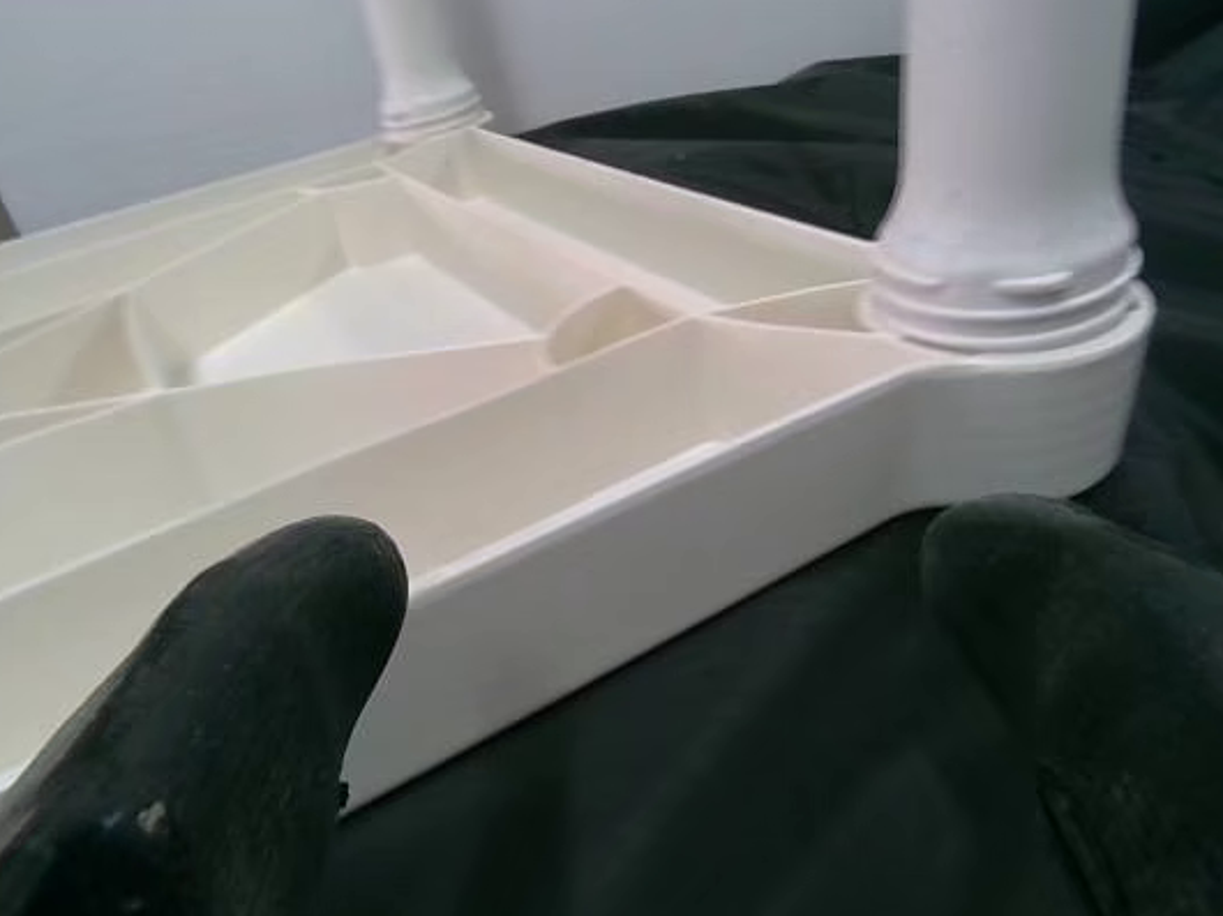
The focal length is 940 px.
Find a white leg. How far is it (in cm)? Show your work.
Position in the image: (1004, 254)
Endpoints: (905, 128), (1118, 131)
Size in the image = sqrt((1118 - 905)**2 + (131 - 128)**2) = 213 px
Real size ~ 3.3 cm
Depth = focal length * real size / size in the image = 940 * 3.3 / 213 = 14.6 cm
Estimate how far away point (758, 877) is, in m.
0.121
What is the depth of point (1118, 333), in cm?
15.8
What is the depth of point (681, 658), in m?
0.158
